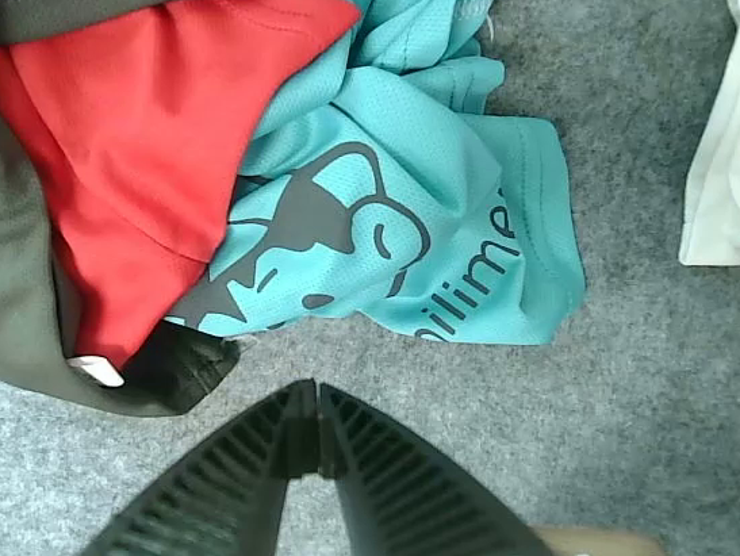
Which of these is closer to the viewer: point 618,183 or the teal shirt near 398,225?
the teal shirt near 398,225
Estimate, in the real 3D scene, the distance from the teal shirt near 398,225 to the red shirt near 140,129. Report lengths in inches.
approx. 3.1 inches
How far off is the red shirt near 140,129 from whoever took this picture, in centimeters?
approx. 17.6 centimeters
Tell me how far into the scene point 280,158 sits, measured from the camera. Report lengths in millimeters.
approx. 189 millimeters
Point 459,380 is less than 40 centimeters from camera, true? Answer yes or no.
yes
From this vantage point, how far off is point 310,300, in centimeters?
approx. 19.3 centimeters
